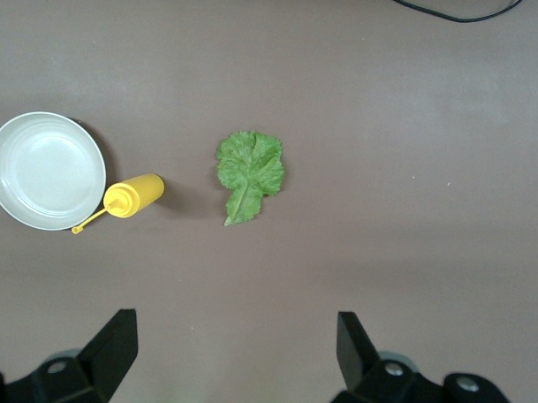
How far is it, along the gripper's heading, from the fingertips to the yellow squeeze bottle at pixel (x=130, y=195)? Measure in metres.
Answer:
The approach depth from the fingertips to the yellow squeeze bottle at pixel (x=130, y=195) is about 0.292 m.
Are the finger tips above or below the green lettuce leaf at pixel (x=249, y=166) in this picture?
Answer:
The finger tips appear below the green lettuce leaf at pixel (x=249, y=166) in the picture.
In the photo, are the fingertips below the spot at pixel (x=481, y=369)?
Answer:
No.
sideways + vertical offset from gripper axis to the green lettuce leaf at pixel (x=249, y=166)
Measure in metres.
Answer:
To line the gripper up with the green lettuce leaf at pixel (x=249, y=166) in its own frame, it should move 0.007 m to the left and 0.059 m up.
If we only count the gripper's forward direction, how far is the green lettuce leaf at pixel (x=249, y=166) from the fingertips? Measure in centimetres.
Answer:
The fingertips would come level with the green lettuce leaf at pixel (x=249, y=166) after a forward move of 41.5 cm.
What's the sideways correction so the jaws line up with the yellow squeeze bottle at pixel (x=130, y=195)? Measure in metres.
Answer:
The horizontal offset in the image from the tool tip to the yellow squeeze bottle at pixel (x=130, y=195) is 0.161 m to the left.
